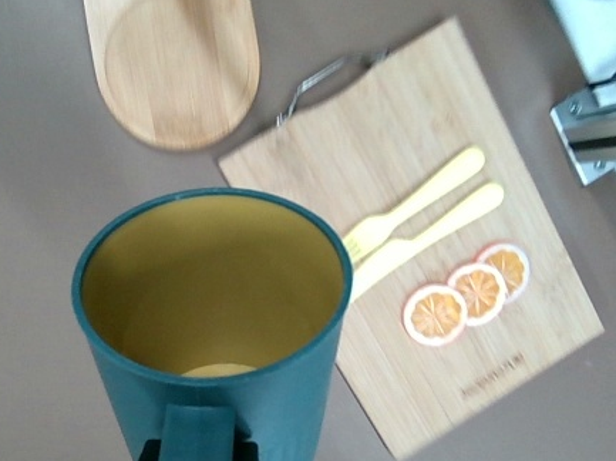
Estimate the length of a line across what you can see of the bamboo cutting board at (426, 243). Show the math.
Actual span ≈ 32.4 cm
Endpoints: (338, 95), (512, 388)
Span in the image = √((512 − 338)² + (388 − 95)²) = 341 px
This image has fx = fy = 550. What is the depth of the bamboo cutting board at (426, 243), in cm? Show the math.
Depth = focal length × actual span ÷ span in the image = 550 × 32.4 ÷ 341 = 52.3 cm
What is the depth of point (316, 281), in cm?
17.6
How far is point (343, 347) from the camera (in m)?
0.504
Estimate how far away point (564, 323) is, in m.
0.525
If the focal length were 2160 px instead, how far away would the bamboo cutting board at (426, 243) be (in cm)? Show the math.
Depth = focal length × actual span ÷ span in the image = 2160 × 32.4 ÷ 341 = 205.2 cm
